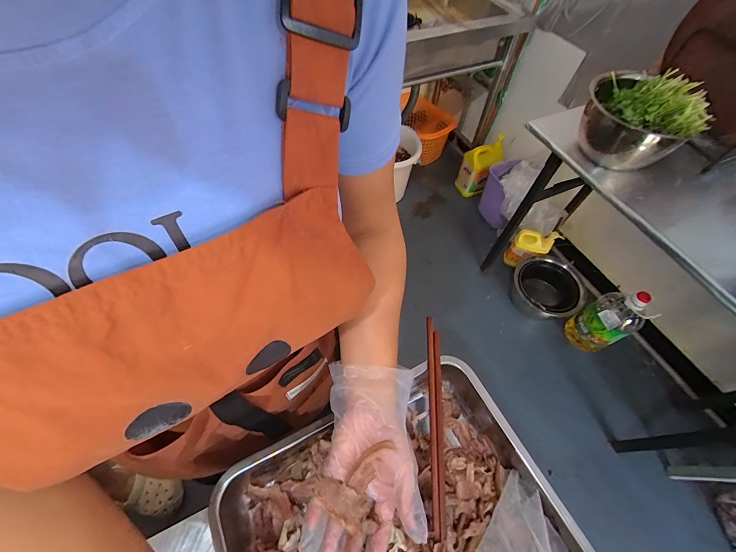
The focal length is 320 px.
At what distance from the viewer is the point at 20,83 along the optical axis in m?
0.115

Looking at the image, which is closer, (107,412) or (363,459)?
(107,412)

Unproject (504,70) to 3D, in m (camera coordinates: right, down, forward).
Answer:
(0.612, -0.922, 1.429)

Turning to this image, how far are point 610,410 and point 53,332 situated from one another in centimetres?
175.7

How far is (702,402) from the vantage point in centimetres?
127.8

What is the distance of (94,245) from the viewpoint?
141 mm

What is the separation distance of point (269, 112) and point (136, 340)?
13.1 cm

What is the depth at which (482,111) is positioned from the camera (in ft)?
5.269

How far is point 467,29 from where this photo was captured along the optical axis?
1.485m

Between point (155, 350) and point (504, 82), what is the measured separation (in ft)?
5.834

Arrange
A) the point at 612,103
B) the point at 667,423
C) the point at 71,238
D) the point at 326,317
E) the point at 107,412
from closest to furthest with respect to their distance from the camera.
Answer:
1. the point at 71,238
2. the point at 107,412
3. the point at 326,317
4. the point at 612,103
5. the point at 667,423

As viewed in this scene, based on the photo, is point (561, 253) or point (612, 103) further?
point (561, 253)

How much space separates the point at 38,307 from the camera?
0.434 feet

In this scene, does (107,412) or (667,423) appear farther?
(667,423)

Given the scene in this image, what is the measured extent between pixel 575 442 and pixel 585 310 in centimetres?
51.1

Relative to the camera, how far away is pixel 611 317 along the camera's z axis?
1.136 meters

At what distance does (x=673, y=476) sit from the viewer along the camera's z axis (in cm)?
113.8

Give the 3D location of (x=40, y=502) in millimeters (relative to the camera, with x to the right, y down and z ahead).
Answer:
(-221, 153, 215)

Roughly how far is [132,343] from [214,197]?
3.22 inches

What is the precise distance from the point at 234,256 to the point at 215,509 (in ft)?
1.051

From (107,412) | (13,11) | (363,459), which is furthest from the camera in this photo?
(363,459)

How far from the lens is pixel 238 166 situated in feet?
0.525

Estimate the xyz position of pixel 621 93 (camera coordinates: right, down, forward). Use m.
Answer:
(0.637, -0.458, 0.801)
